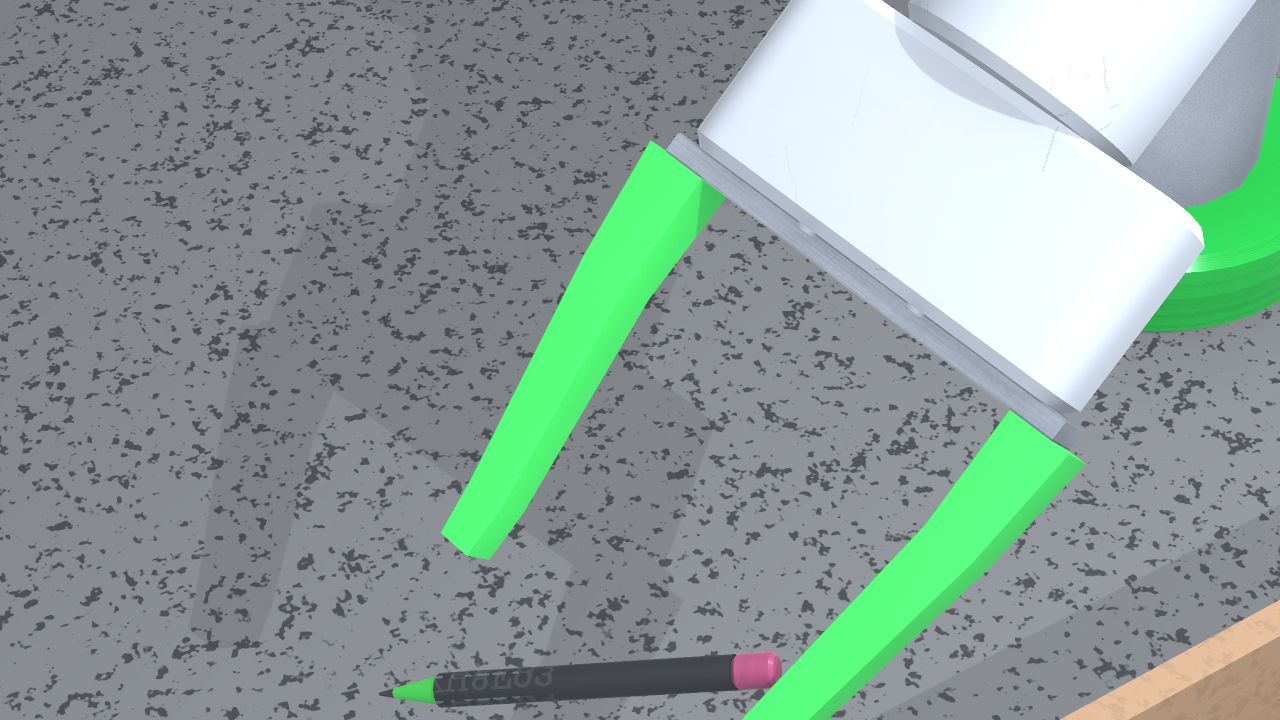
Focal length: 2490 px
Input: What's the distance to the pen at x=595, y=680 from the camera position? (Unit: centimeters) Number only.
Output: 60.6
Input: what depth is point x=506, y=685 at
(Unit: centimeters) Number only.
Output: 61.4
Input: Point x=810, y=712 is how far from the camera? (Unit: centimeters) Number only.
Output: 58.1
